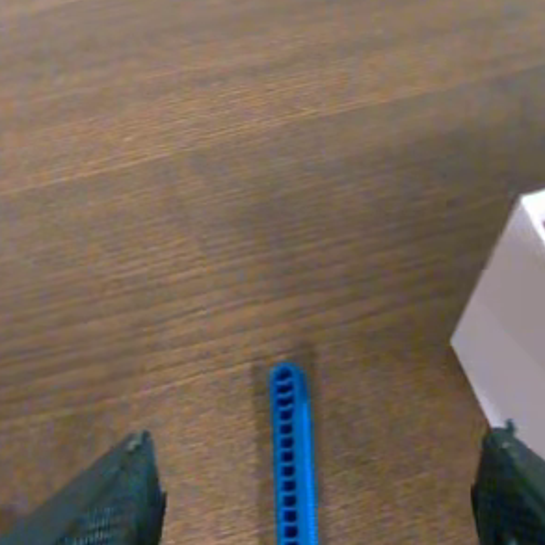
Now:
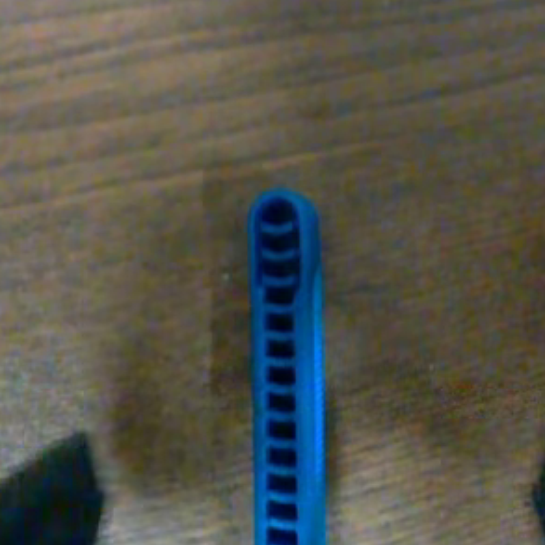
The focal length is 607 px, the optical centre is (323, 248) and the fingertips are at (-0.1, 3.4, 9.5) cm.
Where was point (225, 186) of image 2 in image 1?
[260, 369]
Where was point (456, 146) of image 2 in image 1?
[379, 340]
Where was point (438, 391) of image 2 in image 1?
[379, 472]
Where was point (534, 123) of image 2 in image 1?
[420, 325]
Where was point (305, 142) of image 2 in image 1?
[300, 344]
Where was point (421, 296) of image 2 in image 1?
[365, 419]
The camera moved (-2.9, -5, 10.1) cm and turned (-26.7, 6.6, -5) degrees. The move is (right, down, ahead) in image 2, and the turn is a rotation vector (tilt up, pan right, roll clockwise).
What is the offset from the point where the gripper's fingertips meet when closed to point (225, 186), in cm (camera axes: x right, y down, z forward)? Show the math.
In image 1: (260, 369)
Lens distortion: small
With the camera's turn undone = (260, 369) rotated by (26.7, -6.6, 5) degrees = (187, 70)
Parallax in y = 70 - 186 = -116 px
Pixels from centre = 70 - 248 = -178 px
Depth = (focal length * move down - pixels from centre * move ahead) / parallax = (607 * (-5) - (-178) * 10.1) / (-116) = (-3035 - (-1797.8)) / (-116) = -1237.2 / (-116) = 10.7 cm
Right of the camera = (x - centre x) * depth / focal length = (225 - 323) * 10.7 / 607 = -1.7 cm
Down from the camera = (y - centre y) * depth / focal length = (186 - 248) * 10.7 / 607 = -1.1 cm
From the fingertips = (right, down, depth) - fingertips = (-1.7, -1.1, 10.7) - (-0.1, 3.4, 9.5) = (-1.6, -4.5, 1.2) cm
Between the fingers? no
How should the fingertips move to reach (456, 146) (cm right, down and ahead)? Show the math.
In image 1: (379, 340)
Lens distortion: small
With the camera's turn undone = (379, 340) rotated by (26.7, -6.6, 5) degrees = (313, 52)
Parallax in x = 313 - 456 = -143 px
Pixels from centre = 313 - 323 = -10 px
Depth = (focal length * move right - pixels from centre * move ahead) / parallax = (607 * (-2.9) - (-10) * 10.1) / (-143) = (-1760.3 - (-101)) / (-143) = -1659.3 / (-143) = 11.6 cm
Right of the camera = (x - centre x) * depth / focal length = (456 - 323) * 11.6 / 607 = 2.5 cm
Down from the camera = (y - centre y) * depth / focal length = (146 - 248) * 11.6 / 607 = -1.9 cm
From the fingertips = (right, down, depth) - fingertips = (2.5, -1.9, 11.6) - (-0.1, 3.4, 9.5) = (2.6, -5.3, 2.1) cm
Between the fingers? no
